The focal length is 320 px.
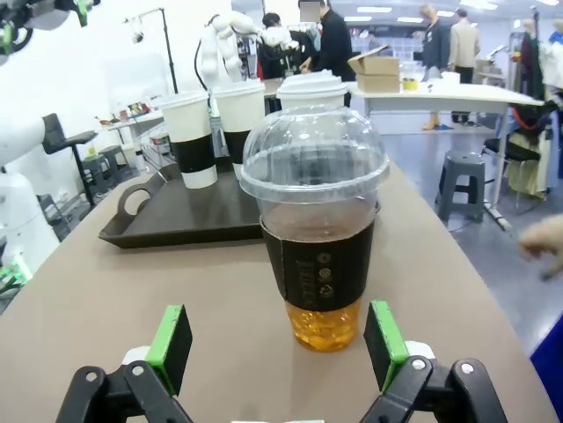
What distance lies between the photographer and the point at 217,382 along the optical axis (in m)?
0.224

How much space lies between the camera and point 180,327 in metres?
0.120

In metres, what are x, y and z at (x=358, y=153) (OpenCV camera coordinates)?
(0.040, -0.035, 0.163)

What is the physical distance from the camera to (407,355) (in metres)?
0.095

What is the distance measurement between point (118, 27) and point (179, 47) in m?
0.555

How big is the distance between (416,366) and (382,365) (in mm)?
18

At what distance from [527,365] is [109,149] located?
4.085m

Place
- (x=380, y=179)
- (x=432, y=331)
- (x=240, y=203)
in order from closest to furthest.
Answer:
1. (x=380, y=179)
2. (x=432, y=331)
3. (x=240, y=203)

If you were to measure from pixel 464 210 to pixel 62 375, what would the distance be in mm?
2218

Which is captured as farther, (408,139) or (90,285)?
(408,139)

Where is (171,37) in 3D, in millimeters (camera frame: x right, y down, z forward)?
(-903, -1481, 2192)

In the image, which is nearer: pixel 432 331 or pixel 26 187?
pixel 432 331

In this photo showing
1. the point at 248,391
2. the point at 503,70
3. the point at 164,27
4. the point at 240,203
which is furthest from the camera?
the point at 503,70

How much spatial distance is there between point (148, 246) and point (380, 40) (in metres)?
5.643

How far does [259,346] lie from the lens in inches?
9.95

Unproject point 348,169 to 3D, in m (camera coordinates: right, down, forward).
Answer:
(0.034, -0.026, 0.161)

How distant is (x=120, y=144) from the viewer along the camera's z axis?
3.660 m

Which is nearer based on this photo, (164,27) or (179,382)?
(179,382)

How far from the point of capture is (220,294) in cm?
31.7

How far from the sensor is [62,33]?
237.2cm

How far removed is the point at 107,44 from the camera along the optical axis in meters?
2.069

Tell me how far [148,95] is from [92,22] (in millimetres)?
1865

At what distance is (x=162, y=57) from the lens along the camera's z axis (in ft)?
7.013
